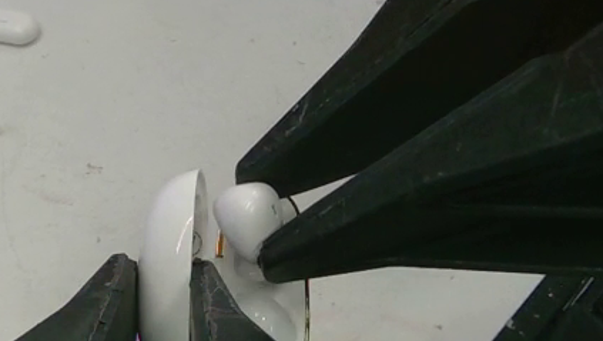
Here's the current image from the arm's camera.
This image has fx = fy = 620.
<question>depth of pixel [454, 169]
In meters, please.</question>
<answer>0.108 meters.</answer>
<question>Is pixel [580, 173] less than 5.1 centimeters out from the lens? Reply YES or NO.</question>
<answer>NO.</answer>
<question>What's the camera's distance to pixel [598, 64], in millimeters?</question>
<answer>96 millimeters.</answer>
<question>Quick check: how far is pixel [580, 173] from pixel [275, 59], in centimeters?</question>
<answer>57.5 centimeters.</answer>
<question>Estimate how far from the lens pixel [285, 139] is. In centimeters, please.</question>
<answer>13.1 centimeters.</answer>
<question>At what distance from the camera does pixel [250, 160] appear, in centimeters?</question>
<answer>13.7 centimeters.</answer>
